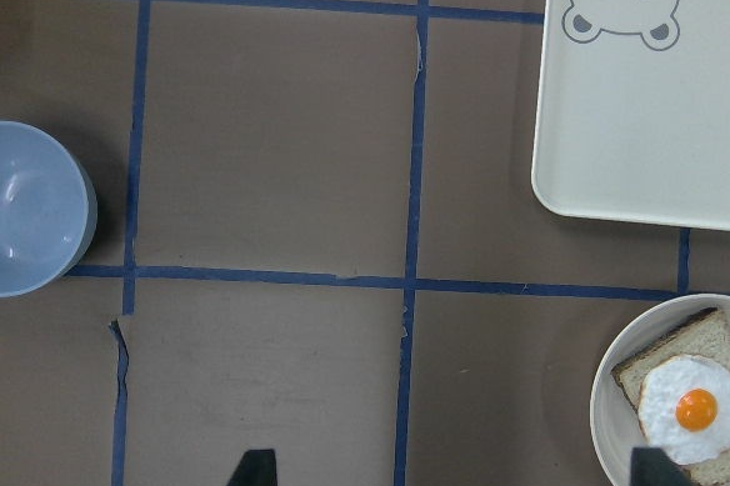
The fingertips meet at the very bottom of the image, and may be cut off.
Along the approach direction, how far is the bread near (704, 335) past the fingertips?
~0.327m
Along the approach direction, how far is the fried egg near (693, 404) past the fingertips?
~0.308m
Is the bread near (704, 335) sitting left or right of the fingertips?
Right
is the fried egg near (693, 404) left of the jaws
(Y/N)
N
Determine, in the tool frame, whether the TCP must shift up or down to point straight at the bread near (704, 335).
Down
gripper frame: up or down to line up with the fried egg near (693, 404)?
Down
